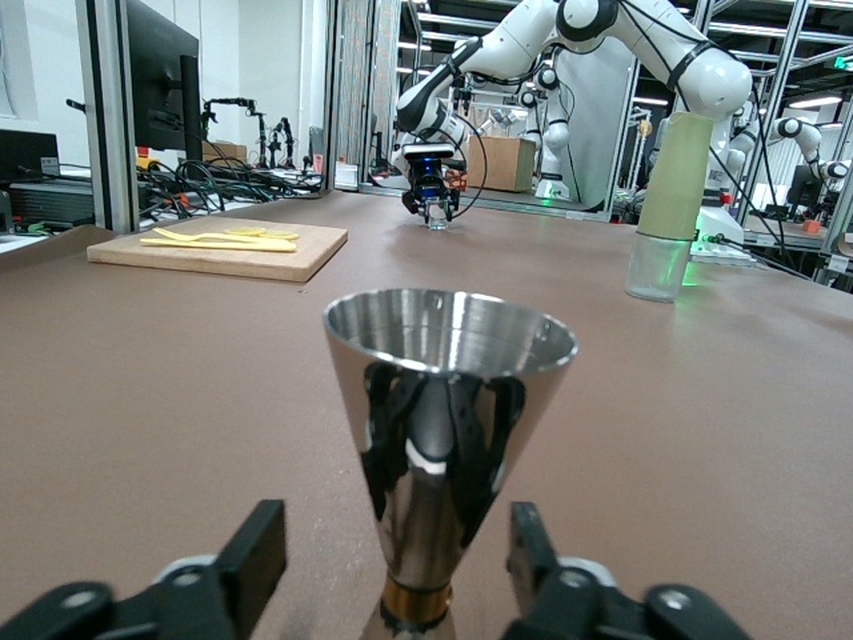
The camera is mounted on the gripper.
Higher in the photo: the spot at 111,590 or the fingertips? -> the fingertips
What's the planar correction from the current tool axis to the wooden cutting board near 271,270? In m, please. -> left: 0.165 metres, then up: 0.088 metres
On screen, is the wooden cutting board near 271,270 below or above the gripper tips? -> above
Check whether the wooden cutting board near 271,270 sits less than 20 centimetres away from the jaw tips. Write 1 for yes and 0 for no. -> 0
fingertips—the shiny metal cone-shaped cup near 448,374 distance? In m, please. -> ~0.107 metres
